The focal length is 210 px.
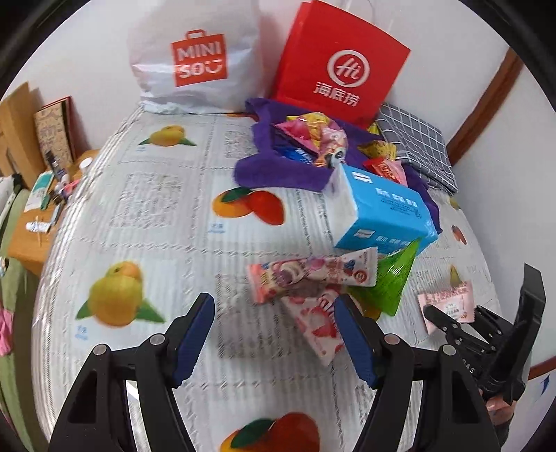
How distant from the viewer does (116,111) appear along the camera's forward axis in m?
0.371

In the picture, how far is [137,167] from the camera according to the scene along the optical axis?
22.3 cm

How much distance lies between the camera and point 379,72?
287 mm

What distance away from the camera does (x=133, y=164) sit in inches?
8.78

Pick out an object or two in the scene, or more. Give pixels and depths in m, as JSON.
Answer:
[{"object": "fruit-print bedspread", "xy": [146, 216], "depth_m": 0.195}]

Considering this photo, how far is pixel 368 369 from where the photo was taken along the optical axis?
0.214ft

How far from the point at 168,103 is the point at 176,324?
38.7 centimetres

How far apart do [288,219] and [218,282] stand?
0.355ft

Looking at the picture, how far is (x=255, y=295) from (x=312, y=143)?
0.814 ft

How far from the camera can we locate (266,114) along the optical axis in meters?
0.311

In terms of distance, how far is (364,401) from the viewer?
151 millimetres

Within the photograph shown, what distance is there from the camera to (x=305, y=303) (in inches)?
7.15

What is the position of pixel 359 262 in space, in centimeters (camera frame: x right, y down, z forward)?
(8.1, 2.0, 19.2)

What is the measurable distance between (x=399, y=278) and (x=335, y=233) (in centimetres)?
8.9

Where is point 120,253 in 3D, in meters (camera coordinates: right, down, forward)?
(-0.147, 0.012, 0.167)

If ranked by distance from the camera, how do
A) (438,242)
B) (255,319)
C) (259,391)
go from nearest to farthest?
(259,391) < (255,319) < (438,242)

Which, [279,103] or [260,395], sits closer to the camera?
[260,395]

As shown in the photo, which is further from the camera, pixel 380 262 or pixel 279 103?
pixel 279 103
